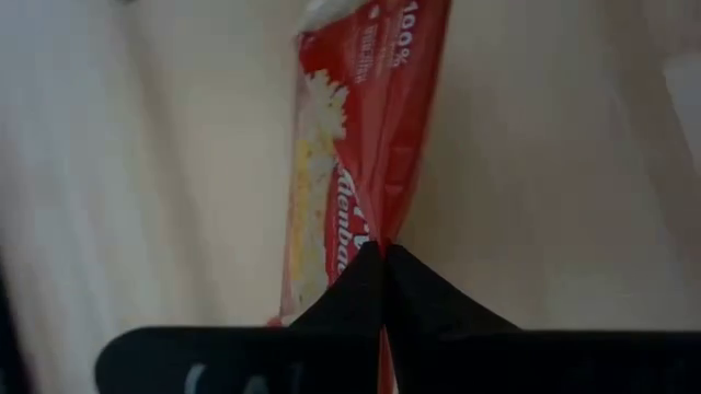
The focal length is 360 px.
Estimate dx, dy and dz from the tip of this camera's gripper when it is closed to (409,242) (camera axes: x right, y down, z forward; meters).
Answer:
(0.014, -0.001, 0.045)

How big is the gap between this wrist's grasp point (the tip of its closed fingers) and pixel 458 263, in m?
0.050

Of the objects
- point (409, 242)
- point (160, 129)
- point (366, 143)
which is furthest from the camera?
point (160, 129)

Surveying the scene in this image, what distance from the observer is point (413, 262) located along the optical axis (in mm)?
89

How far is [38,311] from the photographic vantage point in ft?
0.879

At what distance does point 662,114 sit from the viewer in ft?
0.385

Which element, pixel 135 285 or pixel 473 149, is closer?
pixel 473 149

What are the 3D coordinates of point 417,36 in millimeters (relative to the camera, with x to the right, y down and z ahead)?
(19, -48, 104)

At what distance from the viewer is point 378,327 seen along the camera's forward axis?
0.060 m

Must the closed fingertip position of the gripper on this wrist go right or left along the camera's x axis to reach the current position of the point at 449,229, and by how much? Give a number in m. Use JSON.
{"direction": "right", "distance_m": 0.030}

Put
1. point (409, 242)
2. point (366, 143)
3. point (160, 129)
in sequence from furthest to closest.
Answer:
point (160, 129) → point (409, 242) → point (366, 143)

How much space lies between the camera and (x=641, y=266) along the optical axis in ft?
0.400

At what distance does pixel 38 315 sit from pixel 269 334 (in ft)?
1.102

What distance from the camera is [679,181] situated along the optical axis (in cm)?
11.7

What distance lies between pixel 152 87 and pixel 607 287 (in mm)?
247

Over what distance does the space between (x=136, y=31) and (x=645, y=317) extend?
0.952 feet

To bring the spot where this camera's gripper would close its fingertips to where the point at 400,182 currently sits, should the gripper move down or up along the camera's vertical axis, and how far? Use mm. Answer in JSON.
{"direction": "up", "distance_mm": 24}

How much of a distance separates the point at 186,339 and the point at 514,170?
5.14 inches

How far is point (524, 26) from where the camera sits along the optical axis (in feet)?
0.432

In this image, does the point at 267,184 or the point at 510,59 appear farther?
the point at 267,184

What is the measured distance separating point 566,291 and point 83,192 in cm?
29.0

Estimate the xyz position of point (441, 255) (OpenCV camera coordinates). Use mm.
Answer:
(37, 23, 149)

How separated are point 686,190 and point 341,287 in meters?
0.122

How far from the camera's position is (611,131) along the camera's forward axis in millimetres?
123

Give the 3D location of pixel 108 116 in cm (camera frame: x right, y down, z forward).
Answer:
(-15.7, -5.4, 22.6)

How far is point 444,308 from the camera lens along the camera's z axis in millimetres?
66

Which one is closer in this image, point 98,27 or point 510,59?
point 510,59
